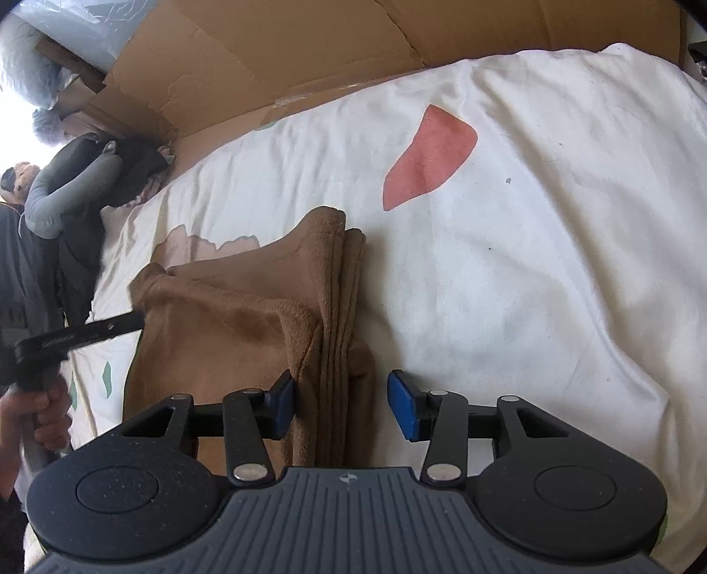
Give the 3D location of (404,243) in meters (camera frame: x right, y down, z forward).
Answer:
(0.026, -0.034, 0.181)

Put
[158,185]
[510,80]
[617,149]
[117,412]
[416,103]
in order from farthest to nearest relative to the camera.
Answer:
[158,185], [117,412], [416,103], [510,80], [617,149]

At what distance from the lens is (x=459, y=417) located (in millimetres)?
83

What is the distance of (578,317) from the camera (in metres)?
0.116

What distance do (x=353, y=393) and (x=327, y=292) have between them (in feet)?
0.171

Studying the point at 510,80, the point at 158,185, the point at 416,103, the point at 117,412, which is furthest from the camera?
the point at 158,185

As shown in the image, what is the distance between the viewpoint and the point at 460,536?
0.041 m

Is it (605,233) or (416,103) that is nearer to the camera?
(605,233)

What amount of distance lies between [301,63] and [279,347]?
0.316 m

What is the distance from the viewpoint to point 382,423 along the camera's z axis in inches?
6.15

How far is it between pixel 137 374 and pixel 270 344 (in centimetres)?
13.4

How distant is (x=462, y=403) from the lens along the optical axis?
0.093 metres

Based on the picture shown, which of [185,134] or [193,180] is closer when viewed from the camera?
[193,180]

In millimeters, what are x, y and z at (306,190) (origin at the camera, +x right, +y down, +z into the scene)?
(-40, -90, 244)

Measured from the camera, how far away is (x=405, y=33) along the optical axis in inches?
7.97

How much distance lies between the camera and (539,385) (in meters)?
0.121

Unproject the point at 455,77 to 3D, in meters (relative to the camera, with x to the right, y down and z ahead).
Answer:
(0.069, -0.160, 0.182)

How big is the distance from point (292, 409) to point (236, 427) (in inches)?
1.93

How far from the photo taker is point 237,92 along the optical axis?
0.381 meters

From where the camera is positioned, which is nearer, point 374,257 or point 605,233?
point 605,233

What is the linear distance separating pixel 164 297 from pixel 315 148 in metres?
0.173

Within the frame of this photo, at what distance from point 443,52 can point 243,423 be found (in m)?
0.291

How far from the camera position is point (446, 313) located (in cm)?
15.6
